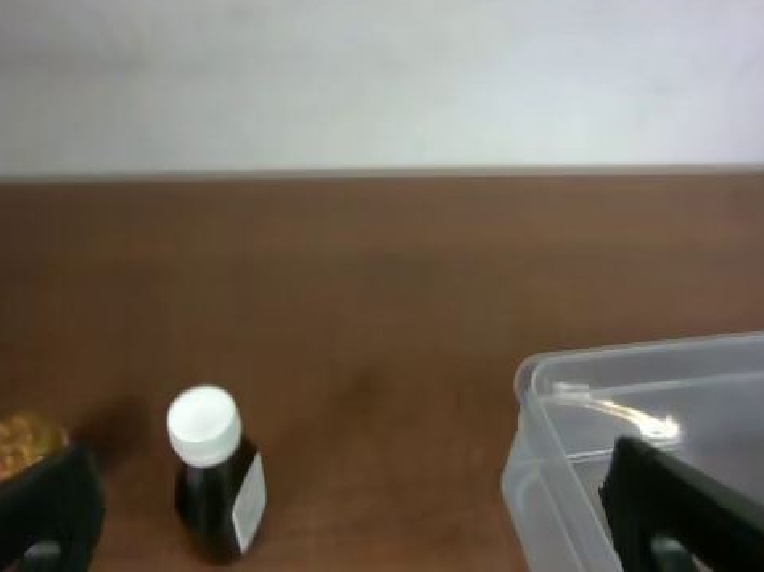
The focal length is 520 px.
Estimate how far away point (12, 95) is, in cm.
51.5
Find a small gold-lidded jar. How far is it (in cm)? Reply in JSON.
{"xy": [26, 436], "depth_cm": 27.7}
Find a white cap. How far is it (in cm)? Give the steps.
Location: (205, 426)
Endpoints: (204, 386), (204, 466)
Apparent size = 466 − 386 = 80 px
Physical size ≈ 3.4 cm
Depth = focal length × physical size ÷ apparent size = 520 × 3.4 ÷ 80 = 22.1 cm
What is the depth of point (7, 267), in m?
0.46
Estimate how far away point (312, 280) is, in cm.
46.1
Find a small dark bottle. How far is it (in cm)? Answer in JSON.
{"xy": [219, 482], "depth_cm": 23.4}
